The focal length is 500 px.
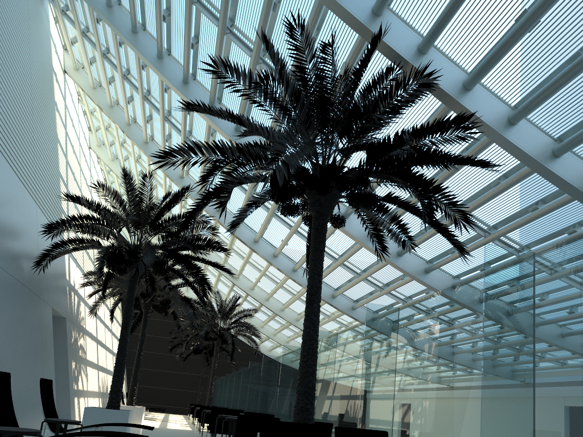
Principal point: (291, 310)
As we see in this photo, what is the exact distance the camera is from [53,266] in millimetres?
14497

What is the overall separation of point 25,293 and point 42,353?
185 centimetres

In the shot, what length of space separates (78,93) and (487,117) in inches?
792

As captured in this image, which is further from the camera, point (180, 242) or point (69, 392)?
point (69, 392)

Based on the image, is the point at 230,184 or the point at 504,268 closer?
the point at 504,268

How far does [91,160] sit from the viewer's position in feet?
83.8

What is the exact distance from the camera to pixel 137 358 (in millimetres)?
17863

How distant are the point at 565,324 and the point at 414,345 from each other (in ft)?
8.70

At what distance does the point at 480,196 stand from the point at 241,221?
5051mm

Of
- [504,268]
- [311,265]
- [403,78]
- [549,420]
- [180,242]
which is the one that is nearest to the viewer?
[549,420]

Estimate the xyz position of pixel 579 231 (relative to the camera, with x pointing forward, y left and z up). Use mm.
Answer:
(10002, -5799, 1603)

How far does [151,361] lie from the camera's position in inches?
1420

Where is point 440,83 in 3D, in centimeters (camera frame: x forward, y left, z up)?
(815, -244, 374)

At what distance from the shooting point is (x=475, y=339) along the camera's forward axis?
528 cm

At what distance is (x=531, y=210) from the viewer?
10201 millimetres

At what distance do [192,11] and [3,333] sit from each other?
8.07m

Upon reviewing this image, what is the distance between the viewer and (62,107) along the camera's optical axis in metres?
18.1

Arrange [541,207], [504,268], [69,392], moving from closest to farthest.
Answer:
[504,268]
[541,207]
[69,392]

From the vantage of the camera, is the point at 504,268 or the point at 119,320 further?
the point at 119,320

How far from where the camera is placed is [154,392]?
35.8 meters

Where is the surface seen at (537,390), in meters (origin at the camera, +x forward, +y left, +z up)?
(4.28, -2.12, -0.68)

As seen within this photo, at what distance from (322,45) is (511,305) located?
4.37 metres

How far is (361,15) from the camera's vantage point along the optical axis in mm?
8020
